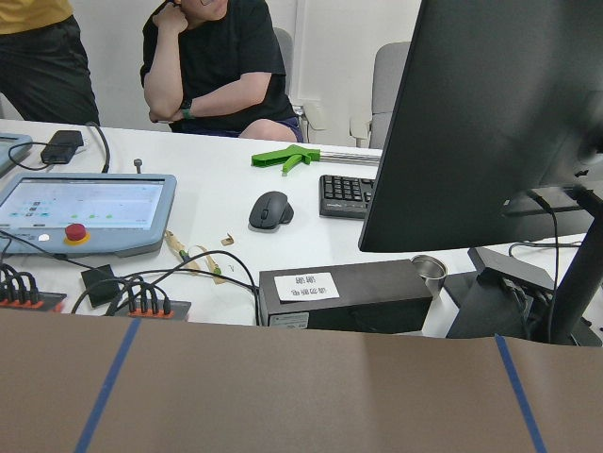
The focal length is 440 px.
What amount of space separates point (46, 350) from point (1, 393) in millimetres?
51

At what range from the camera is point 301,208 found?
33.67 inches

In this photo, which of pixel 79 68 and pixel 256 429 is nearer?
pixel 256 429

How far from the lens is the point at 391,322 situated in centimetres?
59.6

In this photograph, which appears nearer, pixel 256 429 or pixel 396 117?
pixel 256 429

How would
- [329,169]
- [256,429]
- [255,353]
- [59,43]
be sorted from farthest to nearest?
1. [59,43]
2. [329,169]
3. [255,353]
4. [256,429]

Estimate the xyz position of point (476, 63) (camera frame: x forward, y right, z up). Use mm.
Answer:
(406, 162, 151)

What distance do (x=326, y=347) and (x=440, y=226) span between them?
0.21m

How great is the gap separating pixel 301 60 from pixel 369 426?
2.04 metres

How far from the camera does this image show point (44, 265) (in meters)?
0.67

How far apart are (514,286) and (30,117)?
4.748 ft

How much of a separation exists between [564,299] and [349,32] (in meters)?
1.85

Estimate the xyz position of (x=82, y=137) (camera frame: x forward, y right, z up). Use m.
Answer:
(1.014, -0.513, 0.204)

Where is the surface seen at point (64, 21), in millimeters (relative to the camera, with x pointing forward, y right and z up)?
(1351, -741, 634)

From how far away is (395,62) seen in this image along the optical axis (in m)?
1.56

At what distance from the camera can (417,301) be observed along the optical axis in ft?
1.92

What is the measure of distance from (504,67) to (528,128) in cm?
8.6

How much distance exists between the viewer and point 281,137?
1.25 meters

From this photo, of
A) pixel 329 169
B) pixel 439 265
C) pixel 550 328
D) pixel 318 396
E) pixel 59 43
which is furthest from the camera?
pixel 59 43

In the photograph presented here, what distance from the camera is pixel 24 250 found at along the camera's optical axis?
2.154ft

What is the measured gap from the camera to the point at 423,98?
418 mm

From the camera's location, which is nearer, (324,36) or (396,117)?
(396,117)

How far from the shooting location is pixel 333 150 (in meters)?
1.05
